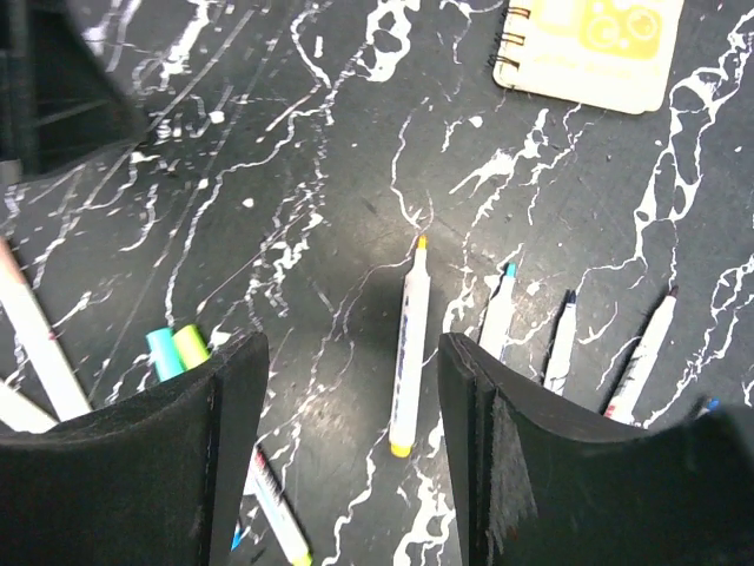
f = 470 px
fingers closest to the spiral notebook at pixel x=601, y=53 or the teal pen cap at pixel x=166, y=359:
the teal pen cap
